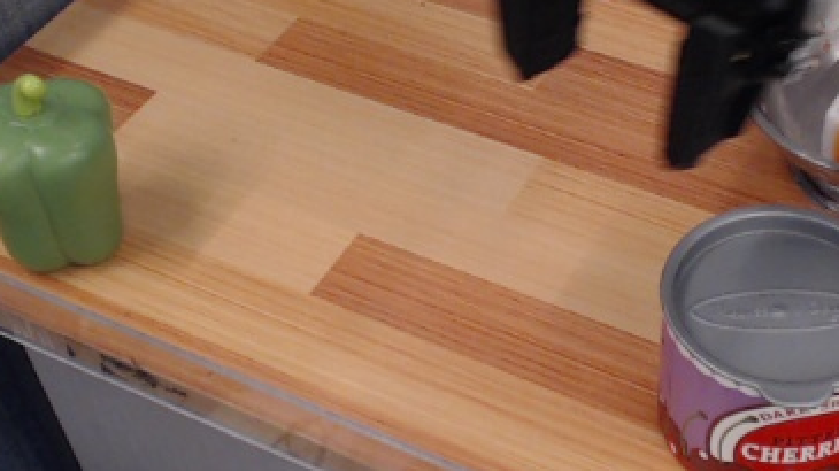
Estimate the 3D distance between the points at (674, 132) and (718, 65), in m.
0.028
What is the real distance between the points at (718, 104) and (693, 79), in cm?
0.9
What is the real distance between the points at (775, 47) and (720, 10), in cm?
1.6
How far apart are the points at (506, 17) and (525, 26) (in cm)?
0.6
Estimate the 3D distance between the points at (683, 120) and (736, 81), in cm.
1.9
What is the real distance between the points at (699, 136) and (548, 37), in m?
0.062
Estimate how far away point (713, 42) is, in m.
0.329
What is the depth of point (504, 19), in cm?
37.8
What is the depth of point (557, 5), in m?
0.384
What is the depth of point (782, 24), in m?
0.328
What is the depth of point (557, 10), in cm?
38.5
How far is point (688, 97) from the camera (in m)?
0.344
